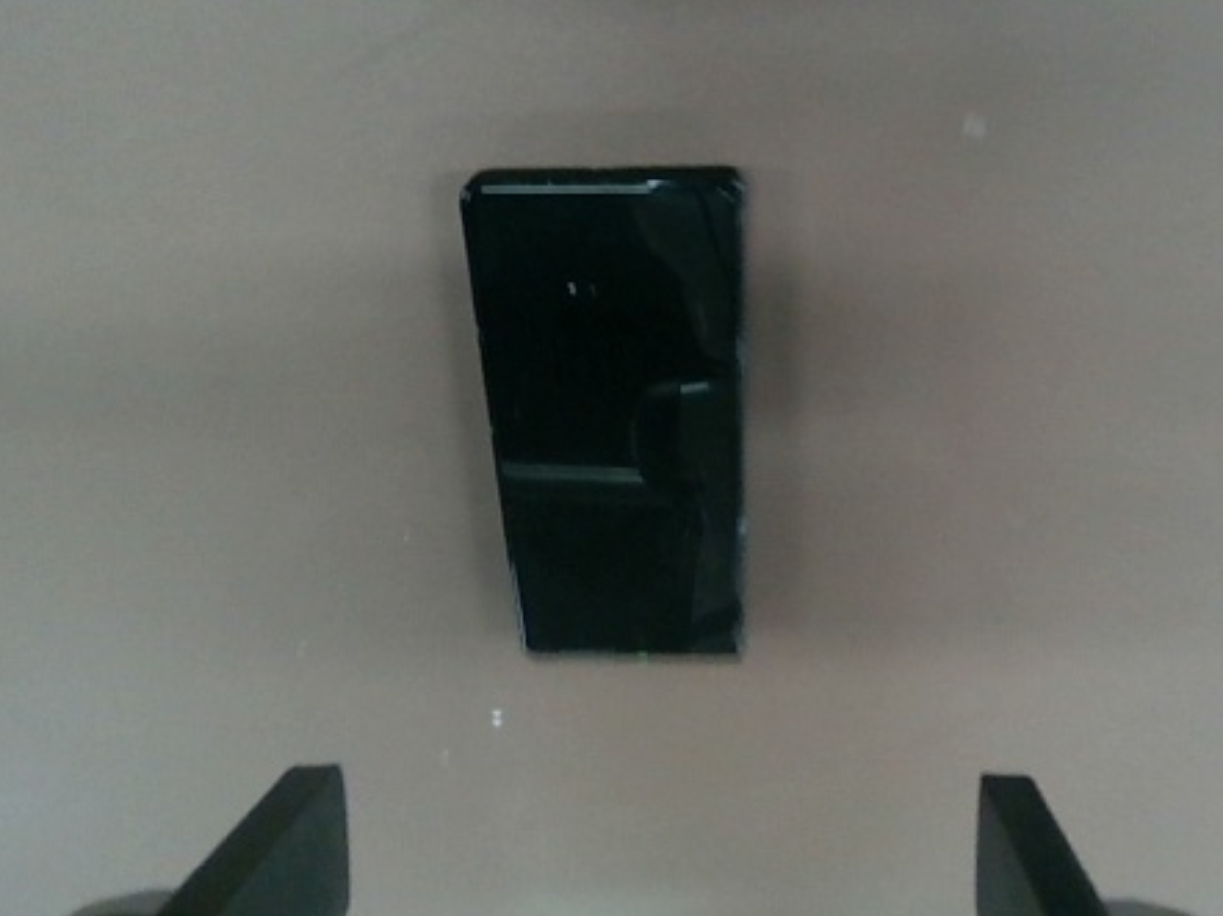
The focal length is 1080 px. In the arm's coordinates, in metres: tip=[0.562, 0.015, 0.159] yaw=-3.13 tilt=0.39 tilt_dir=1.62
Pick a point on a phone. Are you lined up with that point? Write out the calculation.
Phone: at (607, 413)
Spot straight below the gripper: (687, 367)
Error right in the picture ~ -0.022 m
Error up in the picture ~ -0.015 m
Picture right, in the arm's axes = (cos(yaw), sin(yaw)) = (cos(-3.13), sin(-3.13)) = (-1.000, -0.012)
Picture up, in the arm's axes = (-sin(yaw), cos(yaw)) = (0.012, -1.000)
Move = error right * picture right + error up * picture up = -0.022 * (-1.000, -0.012) + (-0.015) * (0.012, -1.000) = (0.022, 0.015) m
Goal = tip + move = (0.562, 0.015) + (0.022, 0.015) = (0.584, 0.030) m
Distance to move = sqrt(0.022**2 + 0.015**2) = 0.027 m
Lined up (within 0.02 m)? 0.027 >= 0.02, so no
